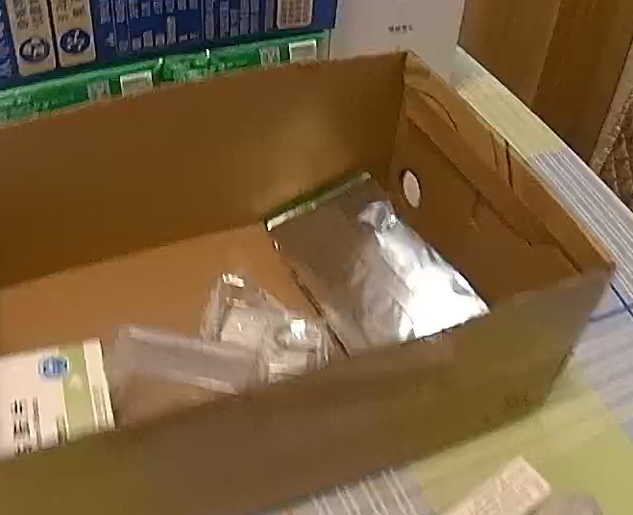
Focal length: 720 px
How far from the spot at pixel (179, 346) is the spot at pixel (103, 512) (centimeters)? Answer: around 13.0 centimeters
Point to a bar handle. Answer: I can't answer that: there isn't a bar handle in the photo.
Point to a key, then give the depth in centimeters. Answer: I don't see any key in this image.
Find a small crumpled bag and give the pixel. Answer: (270, 328)
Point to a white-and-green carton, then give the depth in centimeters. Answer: (49, 400), 36.9 centimeters
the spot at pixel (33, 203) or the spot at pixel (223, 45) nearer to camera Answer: the spot at pixel (33, 203)
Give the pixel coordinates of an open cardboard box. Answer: (254, 460)
